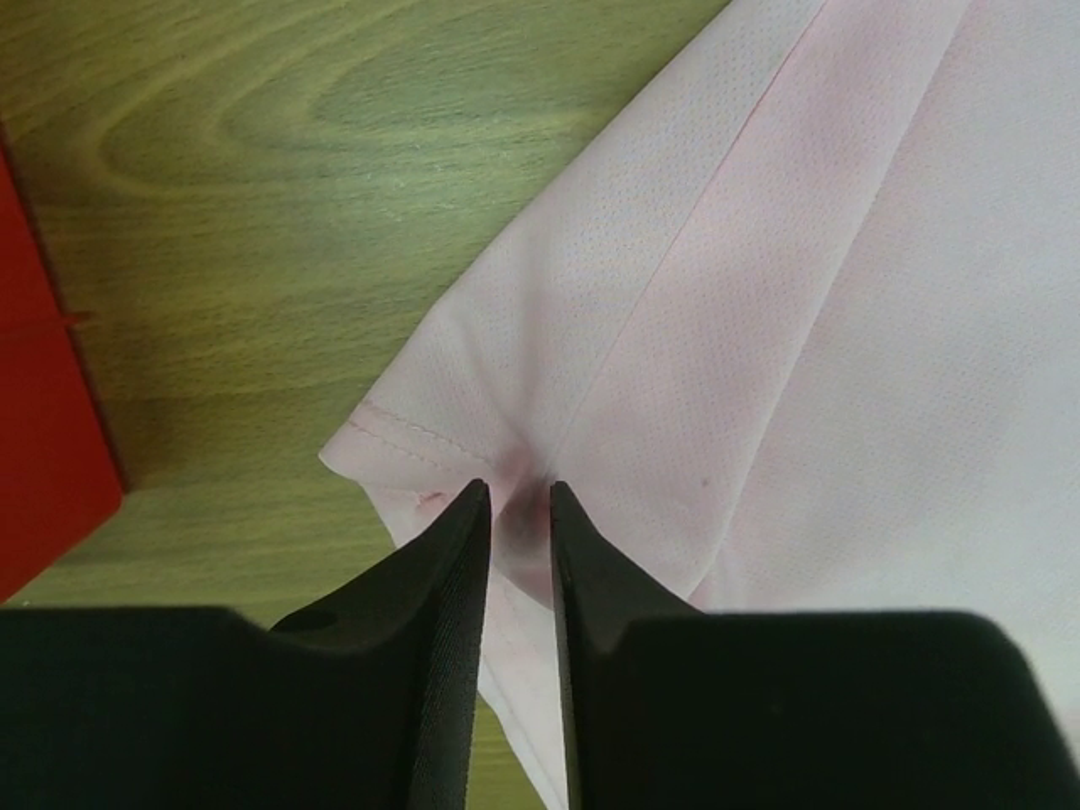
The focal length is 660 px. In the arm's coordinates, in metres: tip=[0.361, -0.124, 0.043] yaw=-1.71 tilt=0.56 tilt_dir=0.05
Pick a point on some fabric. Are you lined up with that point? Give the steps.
Fabric: pixel (778, 324)
Where the gripper would land: (528, 460)
Gap right in the picture ≈ 0.059 m
Gap up in the picture ≈ 0.035 m
Picture right, in the arm's axes = (cos(yaw), sin(yaw)) = (cos(-1.71), sin(-1.71)) = (-0.139, -0.990)
Picture up, in the arm's axes = (-sin(yaw), cos(yaw)) = (0.990, -0.139)
Move = gap right × picture right + gap up × picture up = 0.059 × (-0.139, -0.990) + 0.035 × (0.990, -0.139) = (0.026, -0.063) m
Goal = tip + move = (0.361, -0.124) + (0.026, -0.063) = (0.387, -0.187) m
Distance to move = √(0.026² + (-0.063)²) = 0.068 m
Lined up (within 0.02 m)? 0.068 ≥ 0.02, so no
